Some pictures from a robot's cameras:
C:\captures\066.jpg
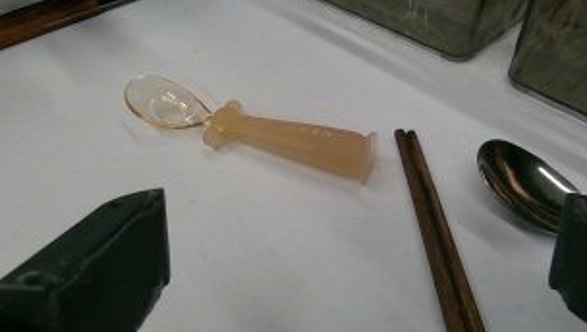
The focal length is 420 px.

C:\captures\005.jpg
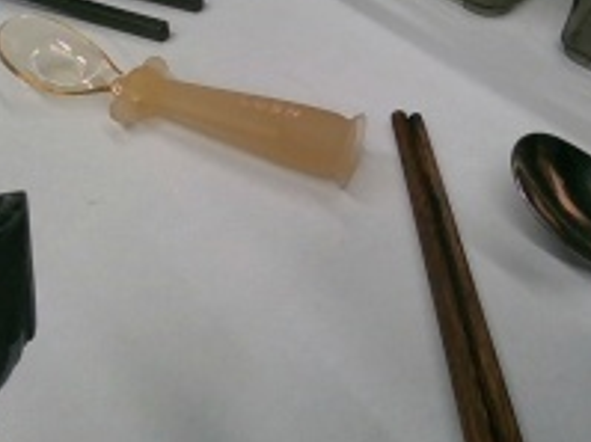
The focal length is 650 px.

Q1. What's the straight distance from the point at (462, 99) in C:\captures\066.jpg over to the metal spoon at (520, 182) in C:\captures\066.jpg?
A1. 67 millimetres.

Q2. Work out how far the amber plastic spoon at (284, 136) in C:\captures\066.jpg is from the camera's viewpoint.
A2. 186 millimetres.

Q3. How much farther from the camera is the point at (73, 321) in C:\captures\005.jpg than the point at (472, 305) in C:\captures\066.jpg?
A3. 31 millimetres.

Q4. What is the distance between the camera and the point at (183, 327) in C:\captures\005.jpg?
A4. 159 millimetres.

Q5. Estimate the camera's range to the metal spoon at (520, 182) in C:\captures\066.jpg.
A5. 146 millimetres.

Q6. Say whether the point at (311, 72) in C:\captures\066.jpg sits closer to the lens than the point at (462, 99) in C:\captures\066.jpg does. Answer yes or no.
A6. No.

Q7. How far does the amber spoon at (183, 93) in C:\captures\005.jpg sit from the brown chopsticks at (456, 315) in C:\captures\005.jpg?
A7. 105 millimetres.

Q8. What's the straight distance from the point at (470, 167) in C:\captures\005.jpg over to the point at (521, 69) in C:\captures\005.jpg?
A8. 50 millimetres.

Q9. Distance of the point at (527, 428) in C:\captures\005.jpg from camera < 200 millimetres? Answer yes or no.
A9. Yes.

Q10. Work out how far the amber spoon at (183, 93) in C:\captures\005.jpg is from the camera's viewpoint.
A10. 199 millimetres.

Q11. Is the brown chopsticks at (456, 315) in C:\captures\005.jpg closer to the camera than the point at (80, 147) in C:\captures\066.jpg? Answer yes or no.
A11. Yes.

